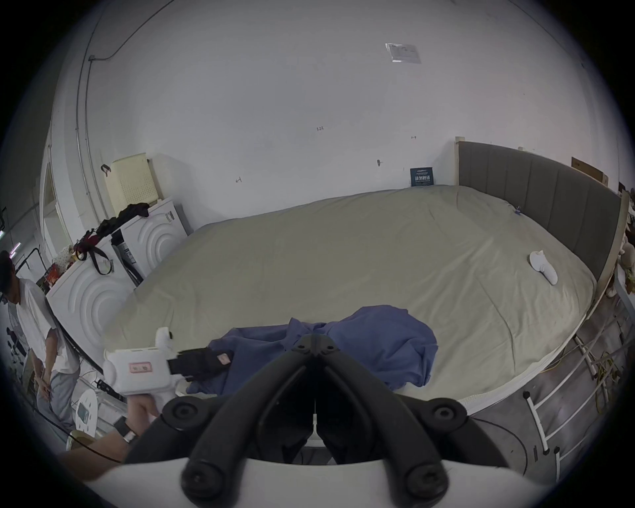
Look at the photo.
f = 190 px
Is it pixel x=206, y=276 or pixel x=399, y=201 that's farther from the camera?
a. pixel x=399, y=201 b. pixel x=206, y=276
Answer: a. pixel x=399, y=201
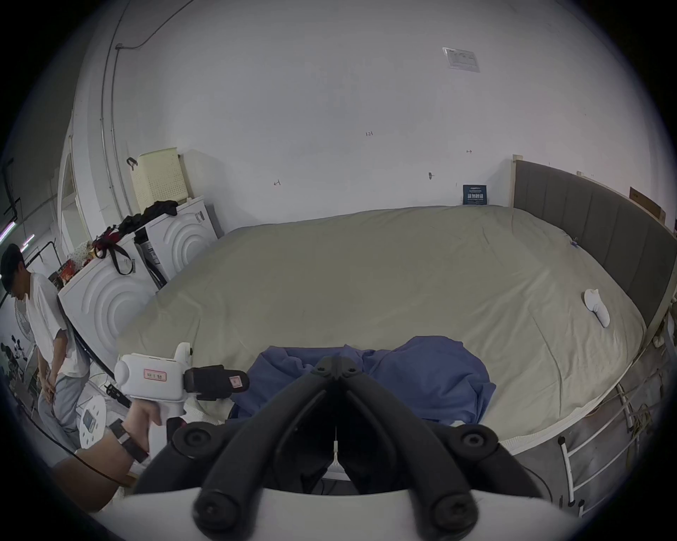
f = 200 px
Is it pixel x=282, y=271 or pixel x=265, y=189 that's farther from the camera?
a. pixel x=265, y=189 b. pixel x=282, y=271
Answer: a. pixel x=265, y=189
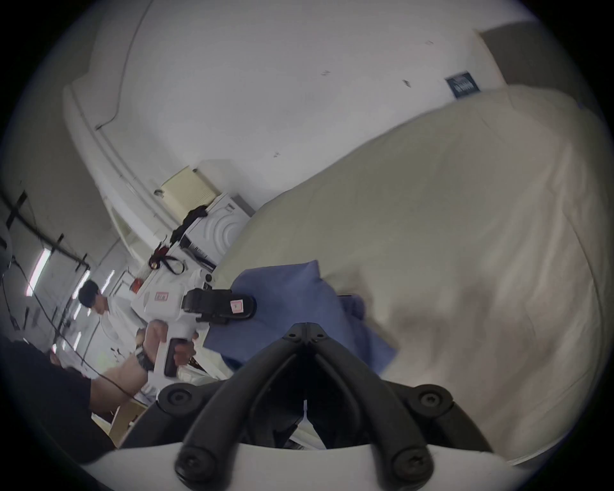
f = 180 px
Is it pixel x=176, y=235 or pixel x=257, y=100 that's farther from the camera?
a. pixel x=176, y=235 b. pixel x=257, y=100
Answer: a. pixel x=176, y=235
